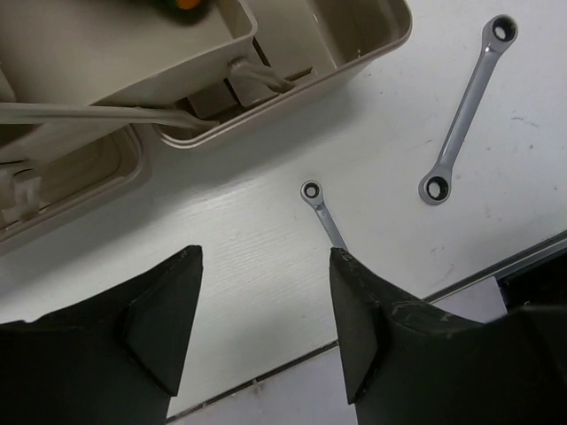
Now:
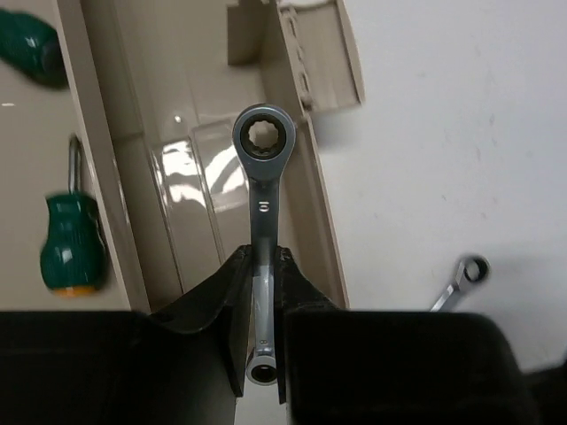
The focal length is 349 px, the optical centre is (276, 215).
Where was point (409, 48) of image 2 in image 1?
out of view
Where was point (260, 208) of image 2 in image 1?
moved
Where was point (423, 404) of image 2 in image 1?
on the gripper
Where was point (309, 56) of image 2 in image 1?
out of view
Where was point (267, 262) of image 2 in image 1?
moved
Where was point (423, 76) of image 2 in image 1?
out of view
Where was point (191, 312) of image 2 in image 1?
on the gripper
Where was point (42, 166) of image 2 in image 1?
out of view
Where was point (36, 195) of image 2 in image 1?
out of view
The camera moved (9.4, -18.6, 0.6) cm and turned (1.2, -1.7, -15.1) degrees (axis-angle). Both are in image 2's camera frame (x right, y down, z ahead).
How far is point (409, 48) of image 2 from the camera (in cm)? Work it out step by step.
Same point in image 1: out of view, so can't triangulate
Depth ≈ 38.5 cm
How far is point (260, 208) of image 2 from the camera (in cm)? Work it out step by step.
Same point in image 1: it moved, so can't triangulate
Depth ≈ 13.4 cm
